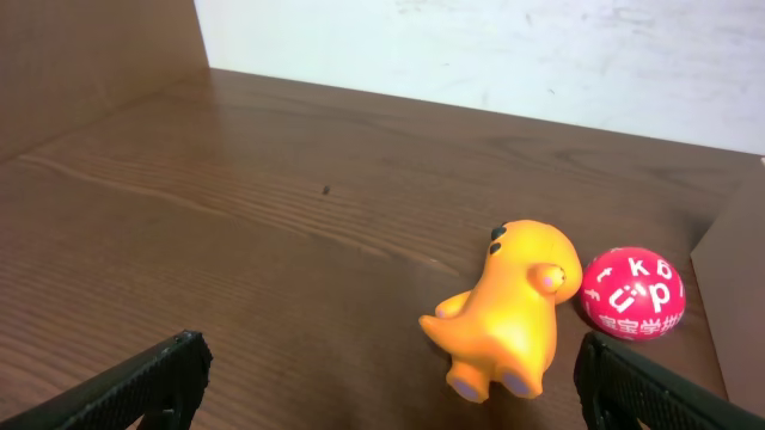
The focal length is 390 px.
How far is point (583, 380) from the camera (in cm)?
9.5
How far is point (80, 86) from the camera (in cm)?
49.9
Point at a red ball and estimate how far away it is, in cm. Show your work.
Position in the image: (634, 294)
Endpoints: (632, 247), (632, 339)
Size in pixels = 339 - 247 = 92 px
Actual size: about 6.1 cm
Depth = focal length * actual size / size in pixels = 390 * 6.1 / 92 = 25.9 cm
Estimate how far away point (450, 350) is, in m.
0.217
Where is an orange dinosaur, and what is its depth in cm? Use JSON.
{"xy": [493, 326], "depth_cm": 21.0}
